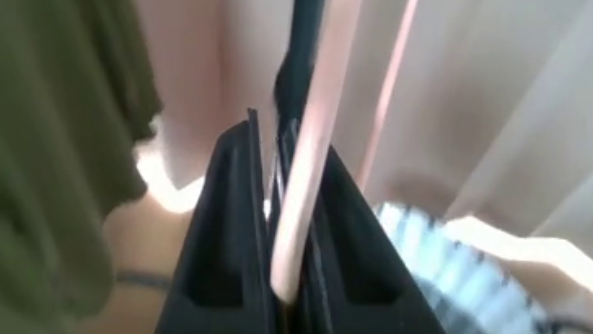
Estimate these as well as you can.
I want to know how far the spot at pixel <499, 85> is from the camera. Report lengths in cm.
85.7
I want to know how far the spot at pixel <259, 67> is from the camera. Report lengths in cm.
84.2
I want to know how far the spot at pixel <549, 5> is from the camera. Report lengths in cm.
73.3
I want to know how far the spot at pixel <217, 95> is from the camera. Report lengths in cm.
91.3
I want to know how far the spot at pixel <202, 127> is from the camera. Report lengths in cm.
100.3
